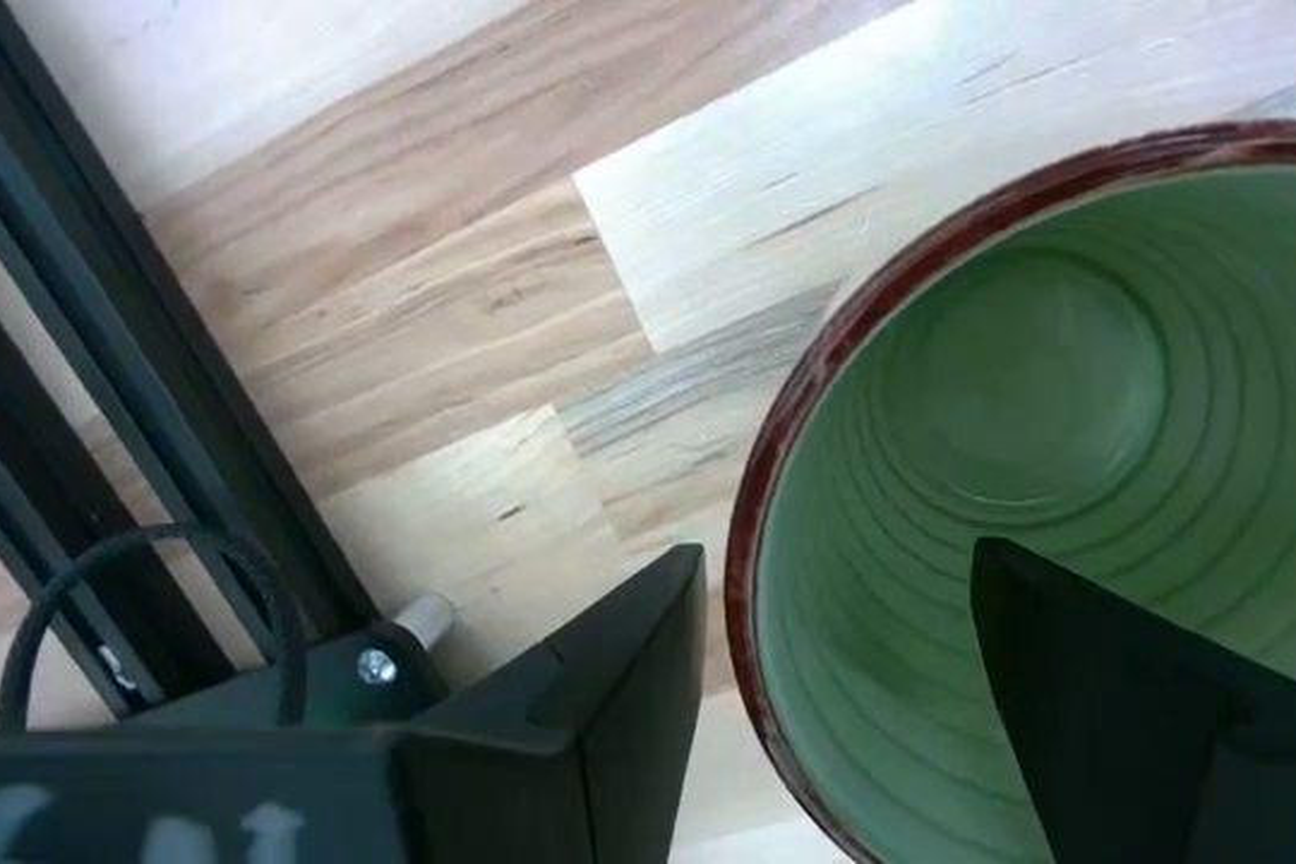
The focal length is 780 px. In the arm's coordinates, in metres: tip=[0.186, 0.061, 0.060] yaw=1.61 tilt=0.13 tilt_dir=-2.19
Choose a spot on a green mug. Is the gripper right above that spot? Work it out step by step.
Green mug: at (1165, 375)
Where the gripper would land: (842, 440)
Gap right in the image: about 0.062 m
Gap up in the image: about 0.020 m
Image right, in the arm's axes = (cos(yaw), sin(yaw)) = (cos(1.61), sin(1.61)) = (-0.039, 0.999)
Image up, in the arm's axes = (-sin(yaw), cos(yaw)) = (-0.999, -0.039)
Move = gap right * image right + gap up * image up = 0.062 * (-0.039, 0.999) + 0.020 * (-0.999, -0.039) = (-0.022, 0.061) m
New position = tip + move = (0.186, 0.061) + (-0.022, 0.061) = (0.164, 0.122) m
Length of the move = sqrt((-0.022)^2 + 0.061^2) = 0.065 m
Lined up (within 0.02 m)? 0.065 >= 0.02, so no
